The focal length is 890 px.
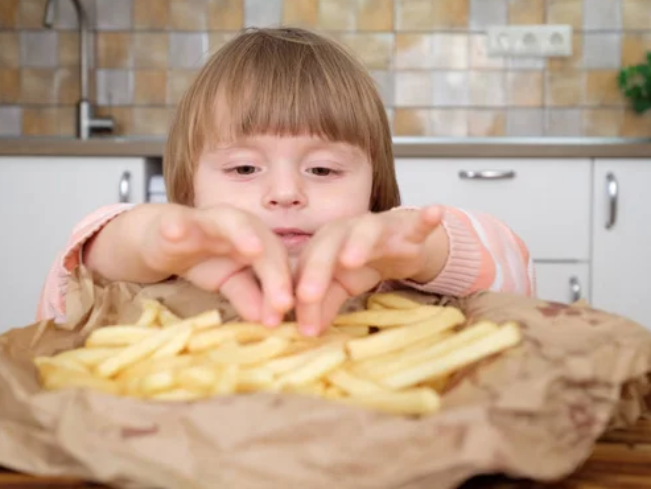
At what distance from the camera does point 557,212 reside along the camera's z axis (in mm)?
2575

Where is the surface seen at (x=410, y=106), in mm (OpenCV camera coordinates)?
(310, -506, 3246)

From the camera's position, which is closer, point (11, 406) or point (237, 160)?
point (11, 406)

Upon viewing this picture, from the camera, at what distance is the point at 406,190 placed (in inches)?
101

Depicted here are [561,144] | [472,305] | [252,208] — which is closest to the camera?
[472,305]

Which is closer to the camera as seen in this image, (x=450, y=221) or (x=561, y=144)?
(x=450, y=221)

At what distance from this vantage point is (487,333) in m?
0.57

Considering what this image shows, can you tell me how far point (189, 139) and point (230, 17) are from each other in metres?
2.25

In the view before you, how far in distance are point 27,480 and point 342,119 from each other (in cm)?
67

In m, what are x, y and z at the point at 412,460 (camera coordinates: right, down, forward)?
(0.04, 0.11, 0.44)

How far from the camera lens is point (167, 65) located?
3279 mm

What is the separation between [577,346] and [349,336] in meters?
0.17

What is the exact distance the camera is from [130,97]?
3.29 m

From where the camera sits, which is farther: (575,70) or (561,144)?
(575,70)

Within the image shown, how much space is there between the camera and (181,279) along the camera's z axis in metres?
0.88

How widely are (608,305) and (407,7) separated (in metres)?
1.33

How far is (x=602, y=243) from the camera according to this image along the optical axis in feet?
8.48

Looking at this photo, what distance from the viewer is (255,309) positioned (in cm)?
66

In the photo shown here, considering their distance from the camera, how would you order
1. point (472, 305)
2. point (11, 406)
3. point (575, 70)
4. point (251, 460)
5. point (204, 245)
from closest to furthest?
point (251, 460) → point (11, 406) → point (204, 245) → point (472, 305) → point (575, 70)

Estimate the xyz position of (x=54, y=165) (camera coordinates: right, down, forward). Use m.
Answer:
(-0.79, -0.23, 2.60)

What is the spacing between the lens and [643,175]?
2564mm

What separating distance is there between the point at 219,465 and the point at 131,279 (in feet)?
1.54

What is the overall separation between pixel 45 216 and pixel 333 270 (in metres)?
2.18
